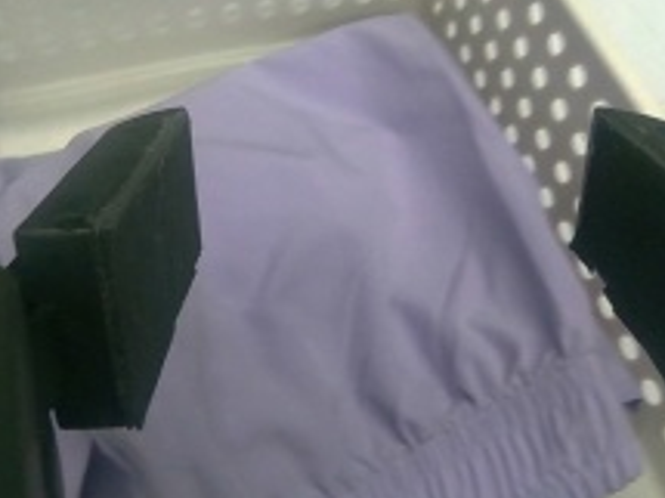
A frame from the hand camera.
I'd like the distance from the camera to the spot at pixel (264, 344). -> 18.0 centimetres.
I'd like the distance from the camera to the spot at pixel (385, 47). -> 26.3 centimetres.
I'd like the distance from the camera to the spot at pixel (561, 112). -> 22.1 centimetres.
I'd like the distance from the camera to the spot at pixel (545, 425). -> 18.9 centimetres.
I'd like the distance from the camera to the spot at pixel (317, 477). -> 17.1 centimetres.
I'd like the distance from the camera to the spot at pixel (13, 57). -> 25.9 centimetres.
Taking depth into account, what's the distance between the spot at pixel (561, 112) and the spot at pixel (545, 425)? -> 10.2 centimetres.
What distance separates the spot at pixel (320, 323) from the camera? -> 19.1 centimetres.
